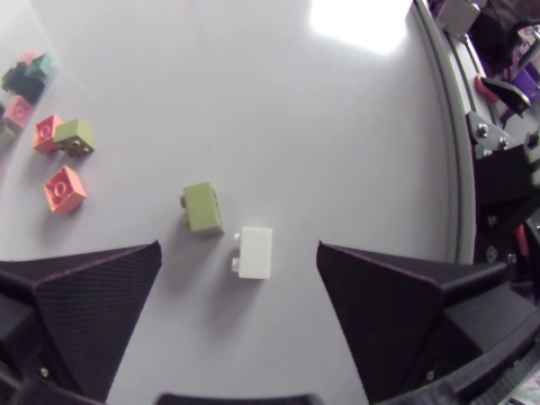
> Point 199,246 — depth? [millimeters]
In camera coordinates, point 199,246 has a depth of 186 mm.
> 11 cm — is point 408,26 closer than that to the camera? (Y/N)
N
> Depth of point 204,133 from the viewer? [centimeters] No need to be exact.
From the lens, point 204,133 is about 21 cm away.
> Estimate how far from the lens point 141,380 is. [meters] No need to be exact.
In this image, the depth of point 141,380 is roughly 0.15 m.
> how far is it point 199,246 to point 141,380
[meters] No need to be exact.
Going straight from point 199,246 to point 141,380 covers 0.13 m.
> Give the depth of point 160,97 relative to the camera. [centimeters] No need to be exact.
Point 160,97 sits 22 cm from the camera.
